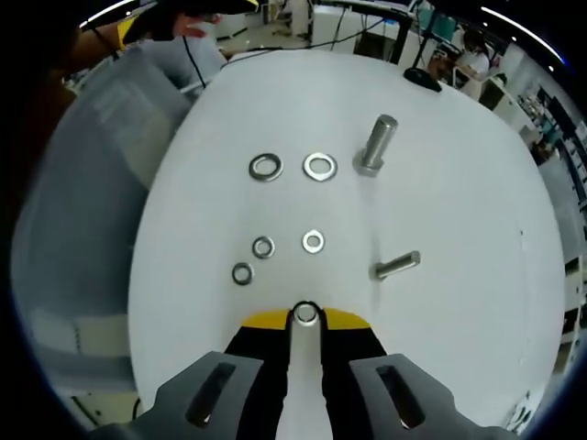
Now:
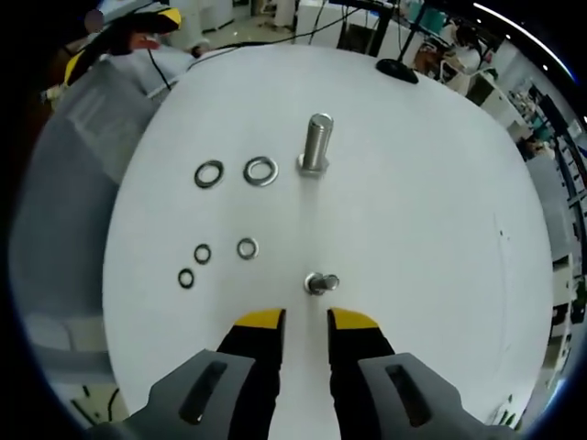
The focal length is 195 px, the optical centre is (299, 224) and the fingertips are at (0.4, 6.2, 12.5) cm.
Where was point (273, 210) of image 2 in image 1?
[336, 204]
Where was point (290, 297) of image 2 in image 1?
[356, 291]
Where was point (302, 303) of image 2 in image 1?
[364, 297]
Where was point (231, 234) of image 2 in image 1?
[294, 227]
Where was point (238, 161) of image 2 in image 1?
[295, 156]
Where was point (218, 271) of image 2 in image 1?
[282, 265]
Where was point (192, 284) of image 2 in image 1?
[250, 279]
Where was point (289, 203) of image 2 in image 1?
[350, 197]
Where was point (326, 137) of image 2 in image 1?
[390, 136]
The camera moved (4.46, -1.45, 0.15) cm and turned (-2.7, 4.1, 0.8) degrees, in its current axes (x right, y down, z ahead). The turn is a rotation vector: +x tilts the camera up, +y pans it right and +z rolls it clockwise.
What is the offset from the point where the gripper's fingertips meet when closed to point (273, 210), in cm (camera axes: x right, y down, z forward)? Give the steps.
Same point in image 1: (336, 204)
Lens distortion: small
Without the rotation = (336, 204) rotated by (2.7, -4.1, -0.8) degrees = (322, 195)
Disparity in x = 322 − 273 = 49 px
Pixels from centre = 322 − 299 = 23 px
Depth = (focal length × move right − pixels from centre × move ahead) / disparity = (195 × 4.46 − 23 × 0.15) / 49 = (869.7 − 3.45) / 49 = 866.25 / 49 = 17.7 cm
Right of the camera = (x − centre x) × depth / focal length = (273 − 299) × 17.7 / 195 = -2.4 cm
Down from the camera = (y − centre y) × depth / focal length = (210 − 224) × 17.7 / 195 = -1.3 cm
Offset = (right, down, depth) − fingertips = (-2.4, -1.3, 17.7) − (0.4, 6.2, 12.5) = (-2.8, -7.5, 5.2) cm
Is that point where the fingertips would close? no
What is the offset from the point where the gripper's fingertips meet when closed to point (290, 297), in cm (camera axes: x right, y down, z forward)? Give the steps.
Same point in image 1: (356, 291)
Lens distortion: too large to triangulate
Depth ≈ 15.3 cm
Right of the camera ≈ -0.8 cm
Down from the camera ≈ 6.1 cm
Offset = (right, down, depth) − fingertips = (-0.8, 6.1, 15.3) − (0.4, 6.2, 12.5) = (-1.2, -0.1, 2.8) cm
Is that point where the fingertips would close? no
